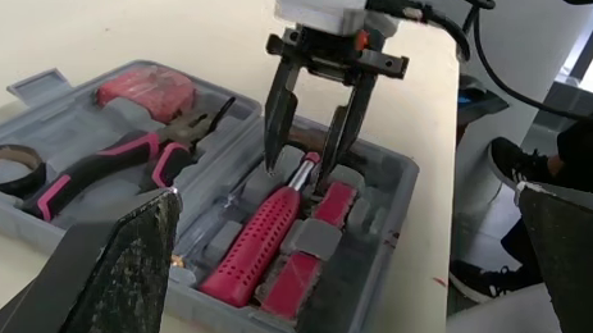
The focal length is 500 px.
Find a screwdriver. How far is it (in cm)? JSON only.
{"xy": [232, 283], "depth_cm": 22.5}
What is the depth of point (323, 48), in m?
0.292
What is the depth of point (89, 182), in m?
0.271
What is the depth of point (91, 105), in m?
0.333
